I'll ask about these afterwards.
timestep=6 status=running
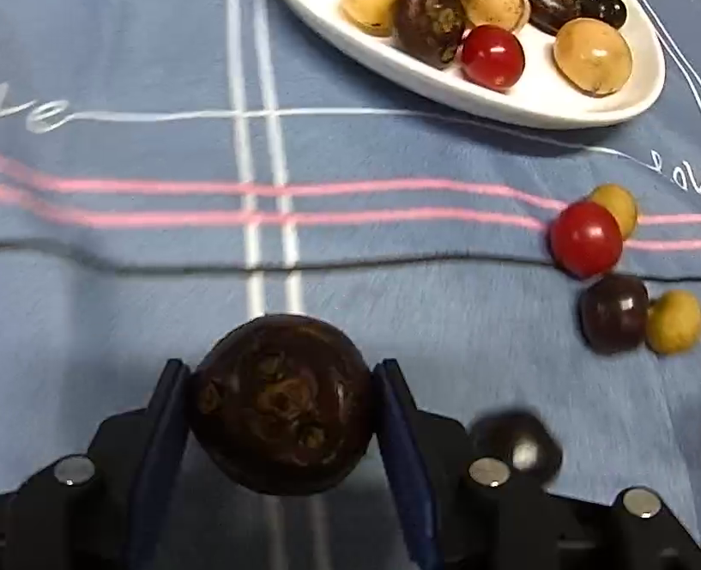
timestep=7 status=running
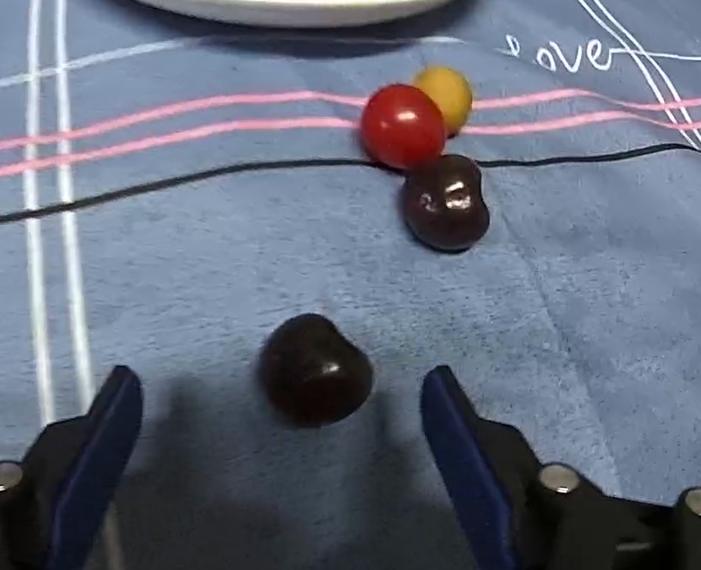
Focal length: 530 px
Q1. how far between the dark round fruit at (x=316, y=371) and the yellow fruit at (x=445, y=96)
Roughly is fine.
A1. Approximately 119 millimetres.

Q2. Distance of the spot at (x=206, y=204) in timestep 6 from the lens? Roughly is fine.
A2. I'd estimate 187 millimetres.

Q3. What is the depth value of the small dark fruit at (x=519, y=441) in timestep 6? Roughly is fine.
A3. 157 millimetres or so.

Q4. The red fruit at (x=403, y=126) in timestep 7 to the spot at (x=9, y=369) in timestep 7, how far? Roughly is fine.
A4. I get 153 millimetres.

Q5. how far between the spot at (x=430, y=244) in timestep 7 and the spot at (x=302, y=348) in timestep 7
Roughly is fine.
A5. 64 millimetres

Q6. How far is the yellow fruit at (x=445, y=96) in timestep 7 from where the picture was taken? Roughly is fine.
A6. Maybe 192 millimetres.

